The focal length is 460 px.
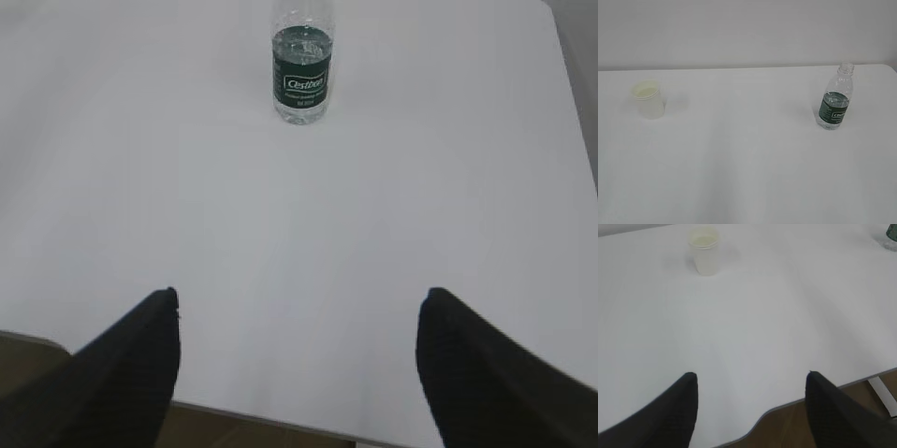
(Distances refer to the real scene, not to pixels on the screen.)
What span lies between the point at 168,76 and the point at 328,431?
40.9 centimetres

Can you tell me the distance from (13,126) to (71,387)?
0.498 m

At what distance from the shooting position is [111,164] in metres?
0.454

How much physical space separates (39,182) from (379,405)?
1.195ft

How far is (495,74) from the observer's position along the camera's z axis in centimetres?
54.0

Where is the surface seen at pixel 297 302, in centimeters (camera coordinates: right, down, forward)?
(-0.1, 6.4, 37.7)

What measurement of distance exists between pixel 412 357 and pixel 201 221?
0.701ft

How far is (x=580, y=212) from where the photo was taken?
431 millimetres

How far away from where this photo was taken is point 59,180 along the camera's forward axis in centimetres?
44.2

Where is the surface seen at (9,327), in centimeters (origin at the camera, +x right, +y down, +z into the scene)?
(-22.4, 8.0, 36.3)

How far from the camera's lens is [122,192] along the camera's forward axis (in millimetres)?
435

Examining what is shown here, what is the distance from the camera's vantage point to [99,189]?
437 mm

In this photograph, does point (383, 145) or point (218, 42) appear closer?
point (383, 145)

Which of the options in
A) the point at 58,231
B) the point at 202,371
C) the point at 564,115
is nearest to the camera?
the point at 202,371

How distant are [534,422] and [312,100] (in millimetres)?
424

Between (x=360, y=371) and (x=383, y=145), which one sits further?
(x=383, y=145)

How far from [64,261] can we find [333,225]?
23.3cm

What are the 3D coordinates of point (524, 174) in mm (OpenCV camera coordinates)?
(223, -49, 455)

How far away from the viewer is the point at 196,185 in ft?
1.449

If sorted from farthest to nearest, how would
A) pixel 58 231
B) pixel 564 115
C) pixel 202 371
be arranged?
pixel 564 115
pixel 58 231
pixel 202 371

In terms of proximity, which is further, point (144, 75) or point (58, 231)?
point (144, 75)

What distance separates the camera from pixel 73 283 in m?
0.383

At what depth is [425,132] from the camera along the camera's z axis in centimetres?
48.5
